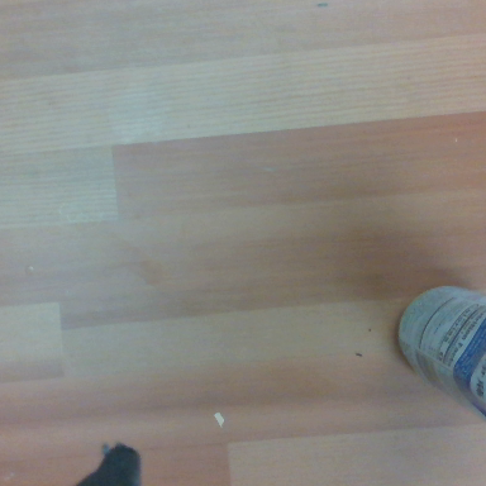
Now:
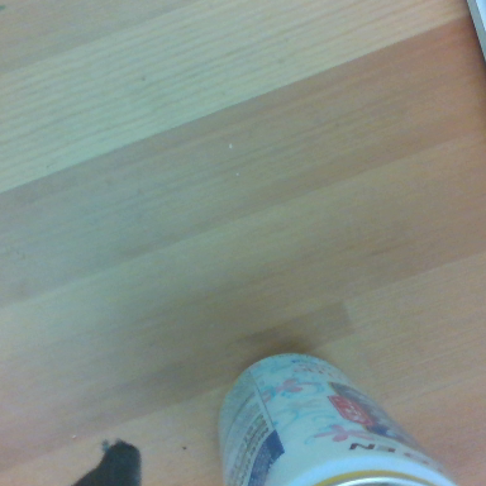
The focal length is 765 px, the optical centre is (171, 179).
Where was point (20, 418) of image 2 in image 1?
[265, 280]
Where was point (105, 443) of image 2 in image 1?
[317, 312]
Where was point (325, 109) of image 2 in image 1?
out of view
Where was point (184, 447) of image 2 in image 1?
[369, 330]
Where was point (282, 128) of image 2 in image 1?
out of view
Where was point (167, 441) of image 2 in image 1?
[359, 322]
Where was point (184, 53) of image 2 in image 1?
[441, 69]
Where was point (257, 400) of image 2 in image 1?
[463, 300]
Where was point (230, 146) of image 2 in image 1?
[456, 140]
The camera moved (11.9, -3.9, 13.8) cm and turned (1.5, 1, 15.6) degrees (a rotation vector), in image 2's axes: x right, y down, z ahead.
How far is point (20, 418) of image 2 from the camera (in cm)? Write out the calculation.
Same point in image 1: (265, 280)
Lens distortion: small
With the camera's turn undone = (265, 280) rotated by (-1.5, -1, -15.6) degrees = (278, 273)
Disparity in x = 278 − 20 = 258 px
Pixels from centre = 278 − 171 = 107 px
Depth = (focal length × move right − pixels from centre × move ahead) / disparity = (765 × 11.9 − 107 × 13.8) / 258 = (9103.5 − 1476.6) / 258 = 7626.9 / 258 = 29.6 cm
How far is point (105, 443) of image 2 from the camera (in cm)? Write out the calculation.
Same point in image 1: (317, 312)
Lens distortion: small
With the camera's turn undone = (317, 312) rotated by (-1.5, -1, -15.6) degrees = (337, 289)
Disparity in x = 337 − 105 = 232 px
Pixels from centre = 337 − 171 = 166 px
Depth = (focal length × move right − pixels from centre × move ahead) / disparity = (765 × 11.9 − 166 × 13.8) / 232 = (9103.5 − 2290.8) / 232 = 6812.7 / 232 = 29.4 cm
